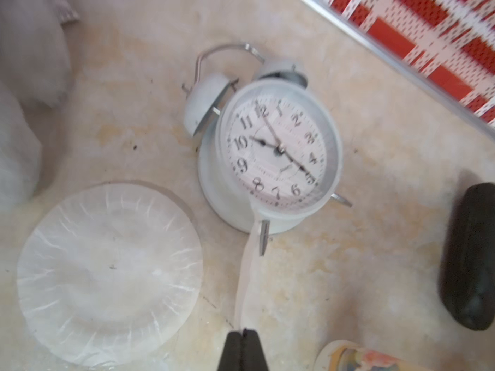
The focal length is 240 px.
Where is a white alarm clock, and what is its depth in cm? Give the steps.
Pixel: (270, 150)
Opposite edges: (199, 157), (326, 110)
Size in pixels = sqrt((326 - 199)**2 + (157 - 110)**2) = 135 px
Real size ~ 10.9 cm
Distance = focal length * real size / size in pixels = 240 * 10.9 / 135 = 19.4 cm
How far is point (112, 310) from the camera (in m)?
0.171
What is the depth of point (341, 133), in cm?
26.4
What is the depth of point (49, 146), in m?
0.177
